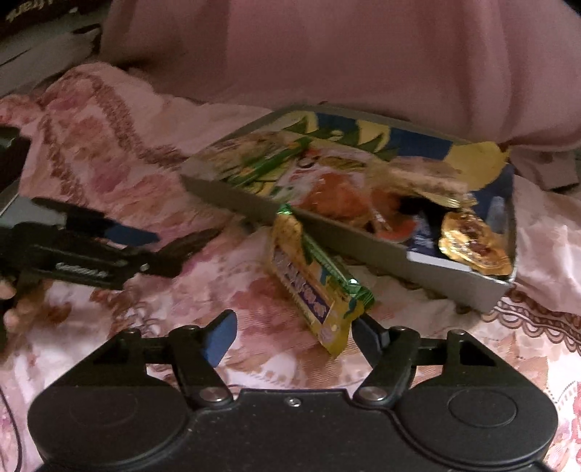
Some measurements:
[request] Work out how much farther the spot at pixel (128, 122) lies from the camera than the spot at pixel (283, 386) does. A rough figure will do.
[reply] ~285 mm
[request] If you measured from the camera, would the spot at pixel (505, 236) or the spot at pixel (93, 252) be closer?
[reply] the spot at pixel (93, 252)
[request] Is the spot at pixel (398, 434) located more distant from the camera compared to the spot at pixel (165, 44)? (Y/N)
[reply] N
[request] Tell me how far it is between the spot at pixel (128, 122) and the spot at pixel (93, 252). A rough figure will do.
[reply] ~467 mm
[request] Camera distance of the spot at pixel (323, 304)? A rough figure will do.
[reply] ~151 mm
